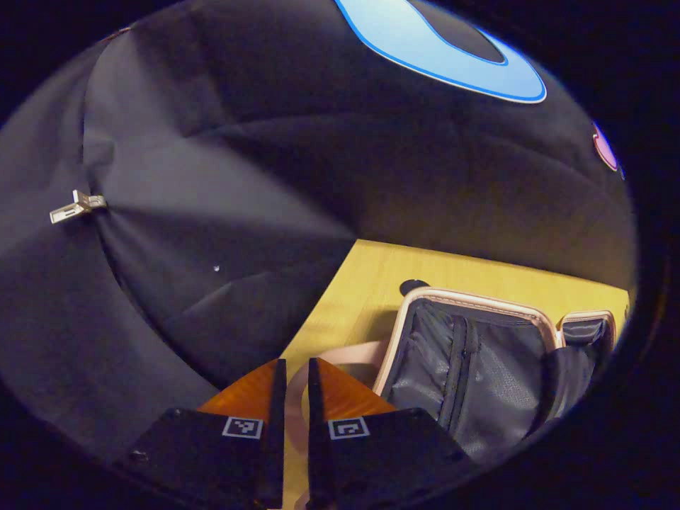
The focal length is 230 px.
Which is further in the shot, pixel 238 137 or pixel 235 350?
pixel 235 350

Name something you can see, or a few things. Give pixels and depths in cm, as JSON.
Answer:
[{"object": "black cloth wall", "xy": [200, 212], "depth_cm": 32.5}, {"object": "suitcase", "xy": [483, 362], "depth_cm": 19.4}]

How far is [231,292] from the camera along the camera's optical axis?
443 mm

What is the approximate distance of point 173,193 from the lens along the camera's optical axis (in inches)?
11.21

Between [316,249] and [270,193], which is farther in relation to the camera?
[316,249]

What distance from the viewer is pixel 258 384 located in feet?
0.312

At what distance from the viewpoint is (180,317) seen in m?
0.365

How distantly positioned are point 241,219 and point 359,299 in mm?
253

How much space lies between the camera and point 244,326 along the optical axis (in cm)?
42.8

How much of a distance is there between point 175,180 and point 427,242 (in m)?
0.459

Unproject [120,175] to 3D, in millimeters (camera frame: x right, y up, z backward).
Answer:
(-338, 152, -212)

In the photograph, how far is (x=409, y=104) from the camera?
214 mm

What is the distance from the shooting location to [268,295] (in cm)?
46.9

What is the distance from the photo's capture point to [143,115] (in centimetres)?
19.0

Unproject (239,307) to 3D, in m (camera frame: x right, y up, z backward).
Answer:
(-0.211, -0.128, -0.440)

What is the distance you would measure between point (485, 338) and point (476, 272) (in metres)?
0.195

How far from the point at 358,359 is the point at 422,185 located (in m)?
0.280

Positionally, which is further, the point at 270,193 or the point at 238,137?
the point at 270,193
